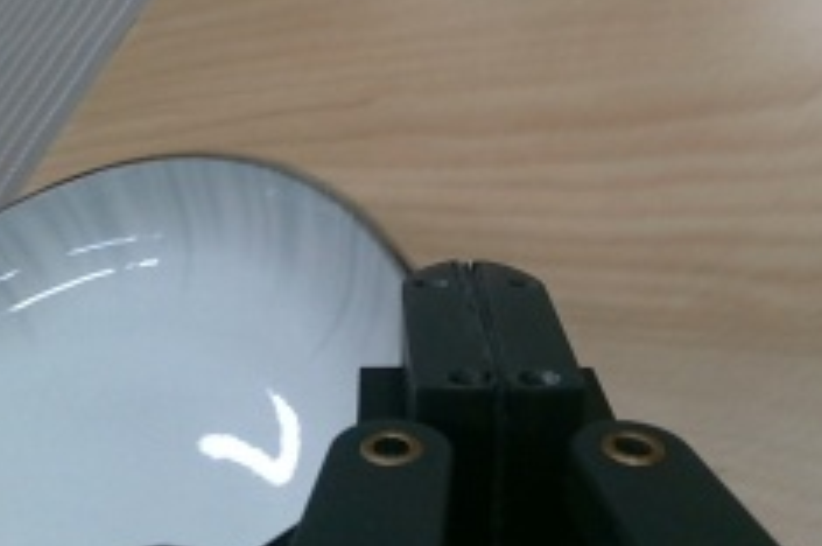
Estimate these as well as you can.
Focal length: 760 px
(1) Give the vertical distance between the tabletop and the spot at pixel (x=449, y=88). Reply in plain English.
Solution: Its height is 0 millimetres.
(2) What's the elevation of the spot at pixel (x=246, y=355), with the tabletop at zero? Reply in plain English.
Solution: Its height is 21 millimetres.
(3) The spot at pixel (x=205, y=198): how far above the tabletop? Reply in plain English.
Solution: It's 40 millimetres up.
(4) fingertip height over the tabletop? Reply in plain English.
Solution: The drop is 58 millimetres.
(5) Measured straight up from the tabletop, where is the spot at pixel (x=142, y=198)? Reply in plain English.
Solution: Its height is 42 millimetres.
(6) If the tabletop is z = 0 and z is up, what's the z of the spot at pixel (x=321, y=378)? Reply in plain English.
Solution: Its height is 22 millimetres.
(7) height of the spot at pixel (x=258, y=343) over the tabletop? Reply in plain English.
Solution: Its height is 23 millimetres.
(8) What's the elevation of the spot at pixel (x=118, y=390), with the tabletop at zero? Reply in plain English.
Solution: It's 20 millimetres up.
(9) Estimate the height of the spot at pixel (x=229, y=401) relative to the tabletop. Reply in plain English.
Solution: It's 17 millimetres up.
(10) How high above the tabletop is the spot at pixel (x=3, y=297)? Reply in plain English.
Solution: It's 36 millimetres up.
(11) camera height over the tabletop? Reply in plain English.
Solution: It's 150 millimetres up.
